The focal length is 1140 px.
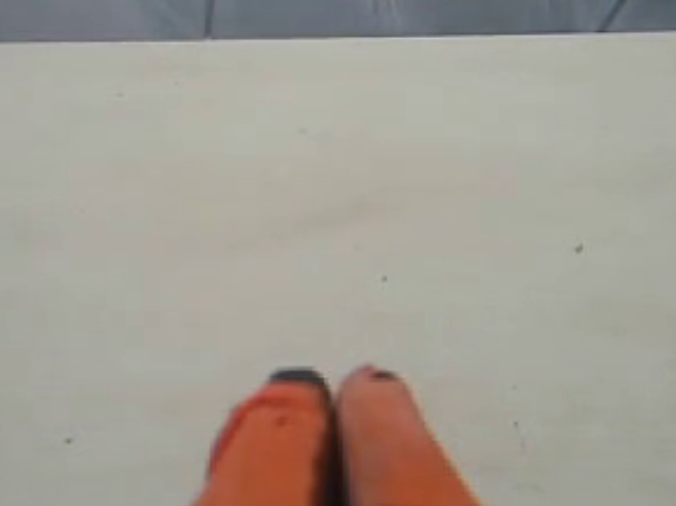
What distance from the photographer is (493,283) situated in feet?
1.55

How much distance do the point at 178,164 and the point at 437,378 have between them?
0.659 ft

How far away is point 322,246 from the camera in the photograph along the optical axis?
19.59 inches

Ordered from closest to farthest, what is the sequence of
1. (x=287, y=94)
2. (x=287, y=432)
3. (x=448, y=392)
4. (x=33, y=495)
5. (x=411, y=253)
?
(x=287, y=432) < (x=33, y=495) < (x=448, y=392) < (x=411, y=253) < (x=287, y=94)

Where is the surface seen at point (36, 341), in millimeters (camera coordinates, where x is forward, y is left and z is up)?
(447, 116, -34)

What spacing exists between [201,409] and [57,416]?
5.1cm

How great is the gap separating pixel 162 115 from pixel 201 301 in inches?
6.88

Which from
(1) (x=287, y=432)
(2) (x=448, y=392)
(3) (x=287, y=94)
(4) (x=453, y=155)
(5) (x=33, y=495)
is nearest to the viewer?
(1) (x=287, y=432)

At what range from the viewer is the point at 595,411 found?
16.01 inches

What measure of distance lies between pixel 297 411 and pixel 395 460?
1.2 cm

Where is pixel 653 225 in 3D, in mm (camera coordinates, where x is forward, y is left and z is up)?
(504, -138, 13)

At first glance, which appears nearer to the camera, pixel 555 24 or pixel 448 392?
pixel 448 392

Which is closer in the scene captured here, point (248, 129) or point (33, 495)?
point (33, 495)

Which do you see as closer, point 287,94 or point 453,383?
point 453,383

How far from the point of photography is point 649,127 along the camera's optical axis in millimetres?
581

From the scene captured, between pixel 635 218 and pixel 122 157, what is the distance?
0.816 ft

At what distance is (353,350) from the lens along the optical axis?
1.438ft

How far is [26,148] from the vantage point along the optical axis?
0.58 m

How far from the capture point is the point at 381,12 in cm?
82.6

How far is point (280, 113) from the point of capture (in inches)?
23.82

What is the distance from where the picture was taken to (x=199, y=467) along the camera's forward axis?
1.279 feet

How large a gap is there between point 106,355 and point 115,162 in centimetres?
15.3

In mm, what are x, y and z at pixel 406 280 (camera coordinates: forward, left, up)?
(475, -28, -11)
